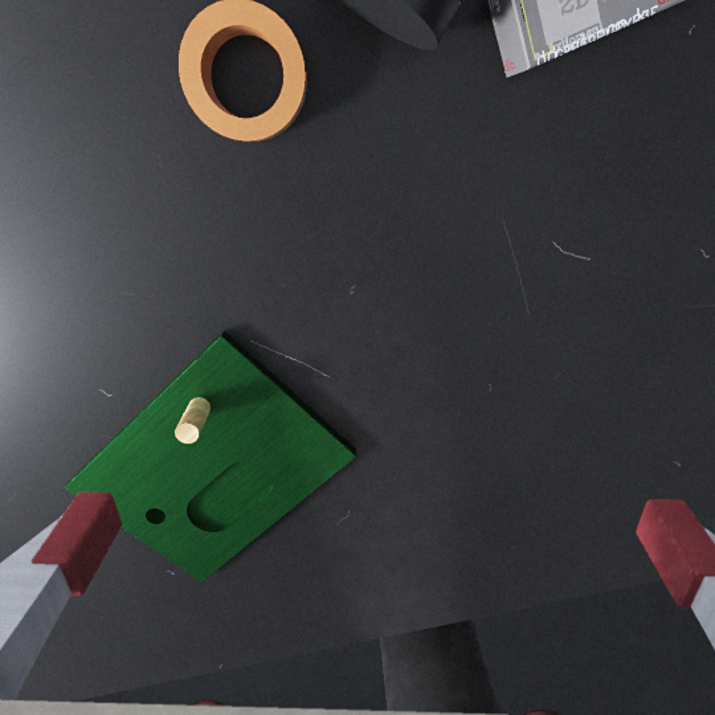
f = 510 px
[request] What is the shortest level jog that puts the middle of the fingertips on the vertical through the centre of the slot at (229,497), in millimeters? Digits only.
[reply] 132
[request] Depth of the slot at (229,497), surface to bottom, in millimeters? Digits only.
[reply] 5
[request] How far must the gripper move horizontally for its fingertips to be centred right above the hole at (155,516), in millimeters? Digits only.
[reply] 167
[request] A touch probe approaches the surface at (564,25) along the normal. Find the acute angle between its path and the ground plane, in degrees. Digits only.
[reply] 90
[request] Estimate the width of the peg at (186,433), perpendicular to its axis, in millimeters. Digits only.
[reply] 11
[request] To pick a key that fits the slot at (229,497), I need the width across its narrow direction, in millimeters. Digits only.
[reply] 28
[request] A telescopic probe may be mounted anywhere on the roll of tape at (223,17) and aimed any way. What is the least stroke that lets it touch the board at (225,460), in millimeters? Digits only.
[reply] 90
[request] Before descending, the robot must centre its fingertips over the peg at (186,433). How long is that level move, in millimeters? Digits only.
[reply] 95
